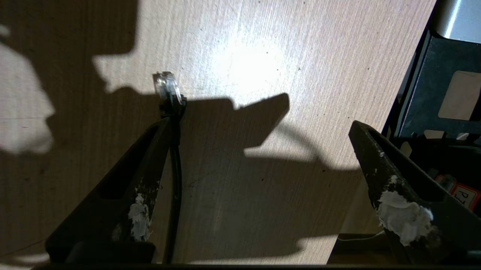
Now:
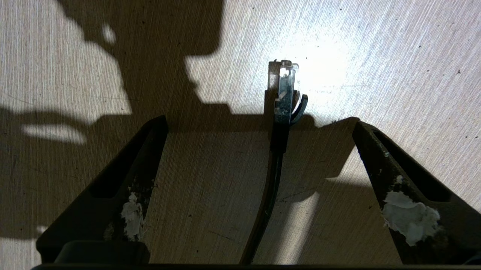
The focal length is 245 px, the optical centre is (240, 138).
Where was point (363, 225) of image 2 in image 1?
[259, 195]
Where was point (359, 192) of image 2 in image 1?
[249, 169]
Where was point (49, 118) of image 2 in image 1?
out of view
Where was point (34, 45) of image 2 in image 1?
out of view
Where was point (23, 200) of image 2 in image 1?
out of view
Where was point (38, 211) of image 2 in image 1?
out of view
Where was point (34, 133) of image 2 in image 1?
out of view
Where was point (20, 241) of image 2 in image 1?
out of view
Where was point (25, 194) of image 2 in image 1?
out of view
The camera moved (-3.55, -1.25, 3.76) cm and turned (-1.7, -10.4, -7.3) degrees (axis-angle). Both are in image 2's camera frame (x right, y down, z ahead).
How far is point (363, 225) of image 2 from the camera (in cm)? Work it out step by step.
In image 1: (259, 195)
Lens distortion: small
With the camera's turn undone = (259, 195) rotated by (1.7, 10.4, 7.3) degrees = (297, 194)
Shift in x = 297 - 363 = -66 px
Pixels from centre = 297 - 240 = 57 px
Depth = (focal length * move right - pixels from centre * move ahead) / shift = (245 * (-3.55) - 57 * 3.76) / (-66) = (-869.75 - 214.32) / (-66) = -1084.07 / (-66) = 16.4 cm
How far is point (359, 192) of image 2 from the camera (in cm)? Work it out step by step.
In image 1: (249, 169)
Lens distortion: small
With the camera's turn undone = (249, 169) rotated by (1.7, 10.4, 7.3) degrees = (290, 166)
Shift in x = 290 - 359 = -69 px
Pixels from centre = 290 - 240 = 50 px
Depth = (focal length * move right - pixels from centre * move ahead) / shift = (245 * (-3.55) - 50 * 3.76) / (-69) = (-869.75 - 188) / (-69) = -1057.75 / (-69) = 15.3 cm
